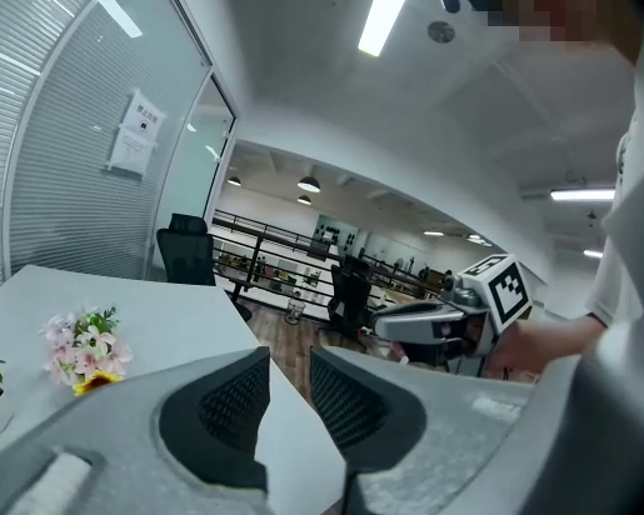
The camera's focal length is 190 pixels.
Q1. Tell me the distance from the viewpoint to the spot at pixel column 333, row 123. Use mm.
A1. about 2331 millimetres

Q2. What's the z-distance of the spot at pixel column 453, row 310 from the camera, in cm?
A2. about 19.9 centimetres

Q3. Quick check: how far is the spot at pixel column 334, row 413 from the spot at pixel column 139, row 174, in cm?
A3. about 157.1 centimetres

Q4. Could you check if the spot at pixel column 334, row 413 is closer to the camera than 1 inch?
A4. no

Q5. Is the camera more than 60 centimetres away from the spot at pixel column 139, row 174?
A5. yes

